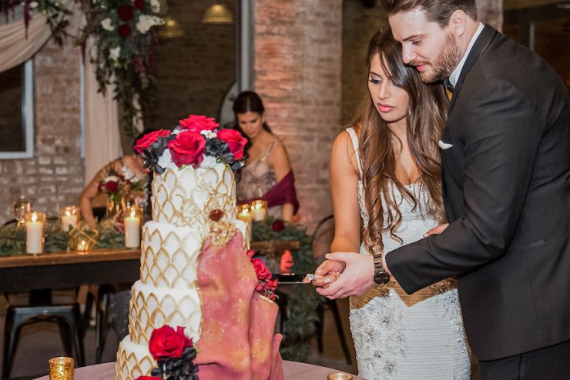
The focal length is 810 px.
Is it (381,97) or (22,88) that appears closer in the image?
(381,97)

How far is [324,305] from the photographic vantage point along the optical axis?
5.50 metres

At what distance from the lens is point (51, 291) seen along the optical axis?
6277 mm

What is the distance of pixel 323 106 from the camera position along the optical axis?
7.97 metres

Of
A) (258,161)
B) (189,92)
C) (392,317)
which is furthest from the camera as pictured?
(189,92)

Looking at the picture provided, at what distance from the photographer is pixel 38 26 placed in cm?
688

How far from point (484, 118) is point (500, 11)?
23.4 ft

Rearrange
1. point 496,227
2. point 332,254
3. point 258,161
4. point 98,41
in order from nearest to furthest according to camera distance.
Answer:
point 496,227 → point 332,254 → point 258,161 → point 98,41

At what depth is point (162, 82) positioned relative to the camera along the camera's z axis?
29.7 ft

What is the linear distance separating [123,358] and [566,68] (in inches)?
341

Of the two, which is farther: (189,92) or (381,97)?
(189,92)

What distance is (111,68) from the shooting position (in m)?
7.04

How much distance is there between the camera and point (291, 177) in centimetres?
595

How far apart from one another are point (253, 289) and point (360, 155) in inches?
44.5

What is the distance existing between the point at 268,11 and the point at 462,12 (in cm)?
567

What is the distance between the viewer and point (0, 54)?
6835mm

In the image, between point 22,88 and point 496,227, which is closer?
point 496,227

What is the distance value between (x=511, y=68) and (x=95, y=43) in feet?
18.2

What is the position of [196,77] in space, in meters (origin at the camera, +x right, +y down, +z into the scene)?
(-0.92, -1.18, 8.48)

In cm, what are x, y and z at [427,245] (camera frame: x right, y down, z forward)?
(40, 16, 226)

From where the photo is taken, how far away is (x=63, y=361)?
88.0 inches

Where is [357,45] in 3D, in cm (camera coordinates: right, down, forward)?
(79, -159, 880)

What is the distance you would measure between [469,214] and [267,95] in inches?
225
